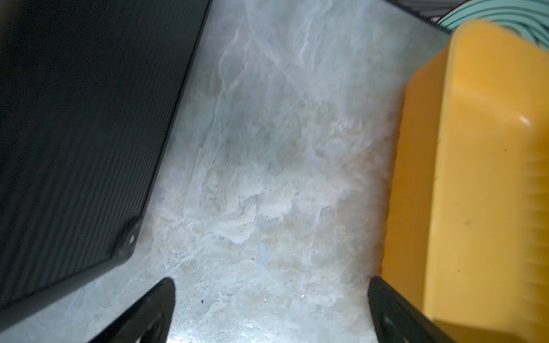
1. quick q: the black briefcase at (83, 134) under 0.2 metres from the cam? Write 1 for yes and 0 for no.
1
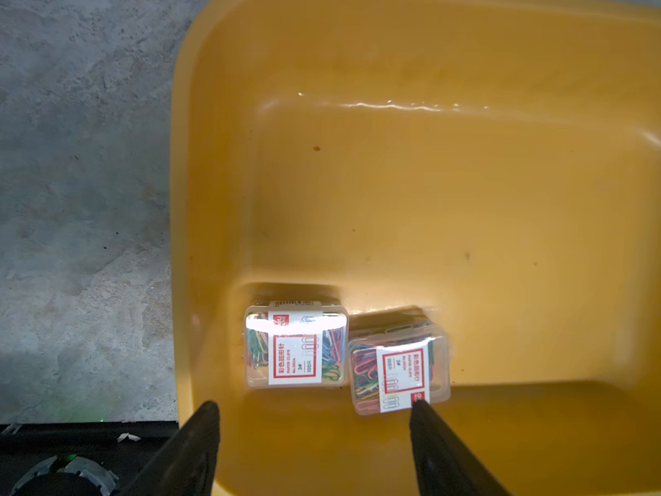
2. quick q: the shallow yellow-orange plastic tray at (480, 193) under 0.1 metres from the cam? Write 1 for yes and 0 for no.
0
